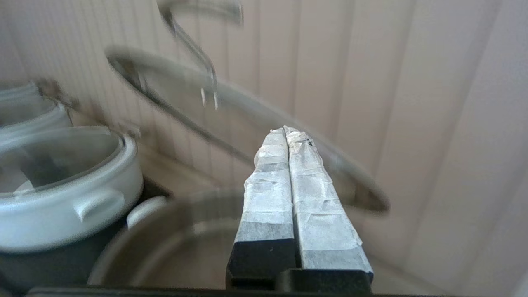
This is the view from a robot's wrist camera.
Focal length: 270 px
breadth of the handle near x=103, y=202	5.0 cm
